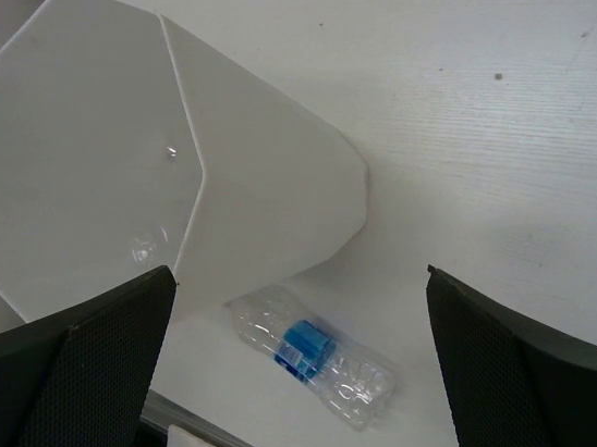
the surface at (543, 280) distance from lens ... 14.7 inches
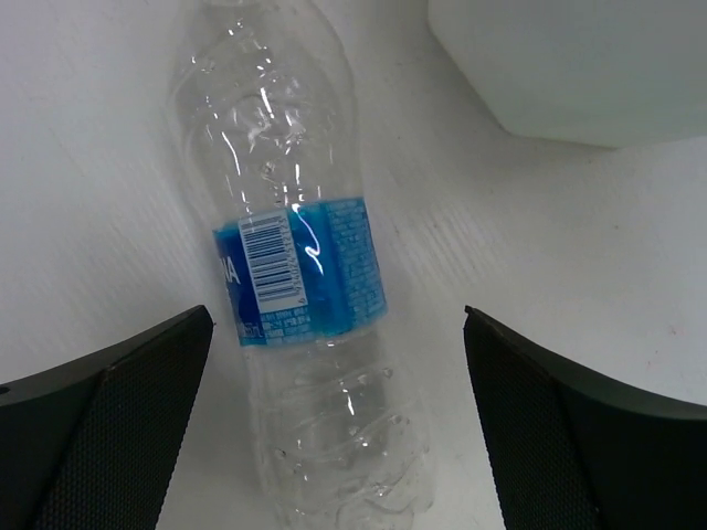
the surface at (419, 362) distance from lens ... 8.0 inches
